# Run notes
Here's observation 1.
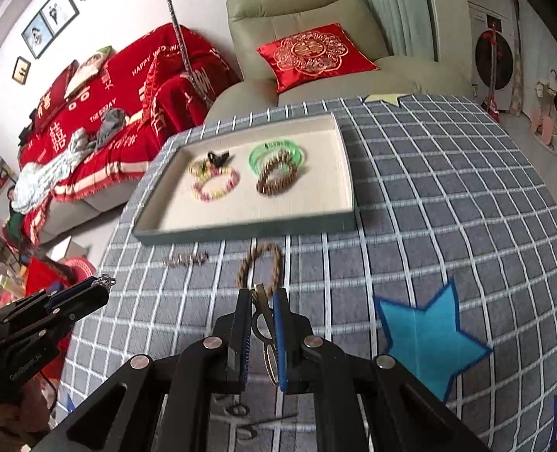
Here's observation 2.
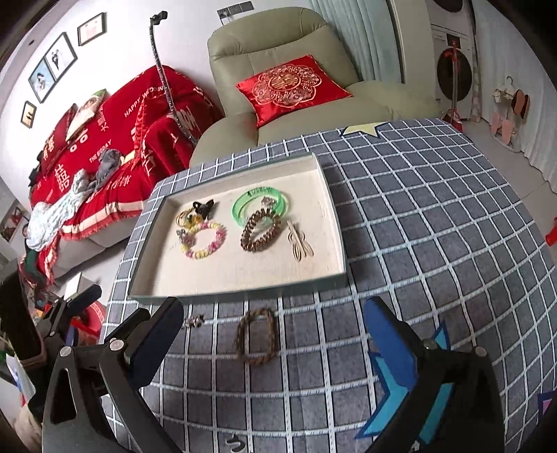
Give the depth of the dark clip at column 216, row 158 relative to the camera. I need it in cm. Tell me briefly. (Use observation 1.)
About 37cm from the camera.
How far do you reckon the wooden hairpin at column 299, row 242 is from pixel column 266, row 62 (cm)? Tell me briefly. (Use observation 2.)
It's about 111cm.
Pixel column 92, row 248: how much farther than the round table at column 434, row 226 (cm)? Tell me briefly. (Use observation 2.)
It's 95cm farther away.
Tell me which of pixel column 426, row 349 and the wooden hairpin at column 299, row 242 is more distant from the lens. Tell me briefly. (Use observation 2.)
The wooden hairpin at column 299, row 242 is farther.
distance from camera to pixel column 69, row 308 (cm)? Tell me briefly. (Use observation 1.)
The camera is 12cm from pixel column 69, row 308.
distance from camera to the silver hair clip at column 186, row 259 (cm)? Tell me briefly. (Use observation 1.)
Looks like 27cm.
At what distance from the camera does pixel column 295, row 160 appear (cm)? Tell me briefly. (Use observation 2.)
It's 32cm away.
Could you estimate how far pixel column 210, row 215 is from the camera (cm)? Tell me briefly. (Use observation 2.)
I'd estimate 34cm.
